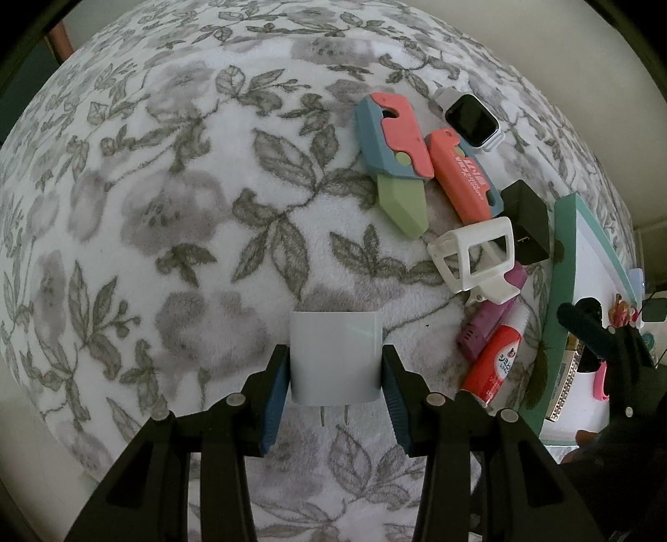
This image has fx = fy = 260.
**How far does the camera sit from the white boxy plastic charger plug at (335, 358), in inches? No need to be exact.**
approx. 4 inches

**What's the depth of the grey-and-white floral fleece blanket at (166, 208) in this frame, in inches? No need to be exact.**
approx. 5 inches

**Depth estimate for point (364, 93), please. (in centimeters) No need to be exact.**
approx. 16 centimeters

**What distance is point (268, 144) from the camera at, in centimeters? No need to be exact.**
approx. 14 centimeters

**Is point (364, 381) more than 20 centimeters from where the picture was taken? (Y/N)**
N

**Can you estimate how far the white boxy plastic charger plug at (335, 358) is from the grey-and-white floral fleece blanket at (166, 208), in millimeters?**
approx. 128 millimeters

